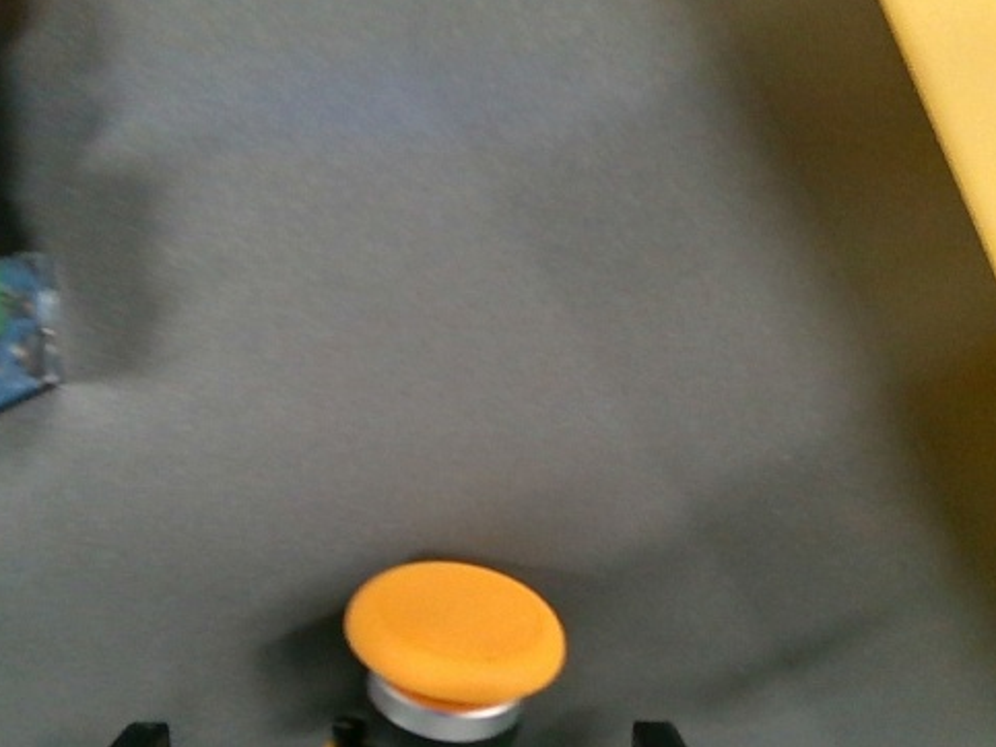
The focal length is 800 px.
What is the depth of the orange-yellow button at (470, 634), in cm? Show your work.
Physical size ≈ 3.8 cm
Edge pixels: (347, 634), (561, 634)
Size in the image = 561 − 347 = 214 px
Depth = focal length × physical size / size in the image = 800 × 3.8 / 214 = 14.2 cm
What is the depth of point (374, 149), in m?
0.137
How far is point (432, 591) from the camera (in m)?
0.149
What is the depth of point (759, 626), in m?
0.165
